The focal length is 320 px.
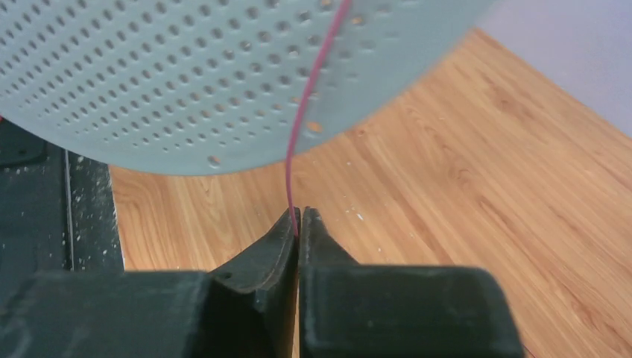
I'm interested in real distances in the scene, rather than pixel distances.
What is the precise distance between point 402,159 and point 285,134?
32.7cm

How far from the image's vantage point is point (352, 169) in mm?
360

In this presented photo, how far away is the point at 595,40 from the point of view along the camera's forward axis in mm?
506

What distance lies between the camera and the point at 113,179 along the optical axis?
30.2 cm

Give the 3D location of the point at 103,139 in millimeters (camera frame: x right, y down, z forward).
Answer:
(-63, -11, 96)

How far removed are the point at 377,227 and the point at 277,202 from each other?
0.334 feet

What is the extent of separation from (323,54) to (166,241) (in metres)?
0.26

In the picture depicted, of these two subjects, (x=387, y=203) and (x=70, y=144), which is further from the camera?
(x=387, y=203)

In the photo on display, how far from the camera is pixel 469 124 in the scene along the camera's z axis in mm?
451

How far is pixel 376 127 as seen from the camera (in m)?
0.41

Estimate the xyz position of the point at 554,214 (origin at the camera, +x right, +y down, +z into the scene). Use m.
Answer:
(0.281, 0.043, 0.368)

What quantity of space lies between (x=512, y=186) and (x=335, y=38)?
1.330 ft

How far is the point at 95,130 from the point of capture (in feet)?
0.31

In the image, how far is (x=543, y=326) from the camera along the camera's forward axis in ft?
0.92

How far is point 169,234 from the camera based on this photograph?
27.7 centimetres

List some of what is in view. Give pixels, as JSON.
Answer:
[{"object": "thin pink wire", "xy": [301, 111]}]

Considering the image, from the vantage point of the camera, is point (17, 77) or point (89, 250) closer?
point (17, 77)

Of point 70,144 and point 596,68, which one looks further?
point 596,68
